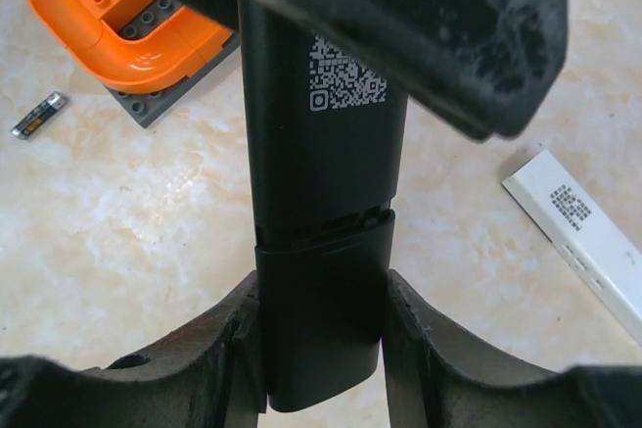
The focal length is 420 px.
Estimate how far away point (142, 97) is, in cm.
29.4
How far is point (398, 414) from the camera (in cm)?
9.9
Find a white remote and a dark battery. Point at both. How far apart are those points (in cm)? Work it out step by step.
White remote: pixel (606, 257), depth ≈ 25.1 cm
Dark battery: pixel (38, 114), depth ≈ 29.7 cm
Difference in the image plane ≈ 38.5 cm
Depth difference = 29.7 - 25.1 = 4.6 cm
Distance = √(difference in the image plane² + depth difference²) = √(38.5² + 4.6²) = 38.8 cm
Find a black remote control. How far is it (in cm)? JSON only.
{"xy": [323, 177], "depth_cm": 9.8}
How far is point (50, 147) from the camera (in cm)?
30.2
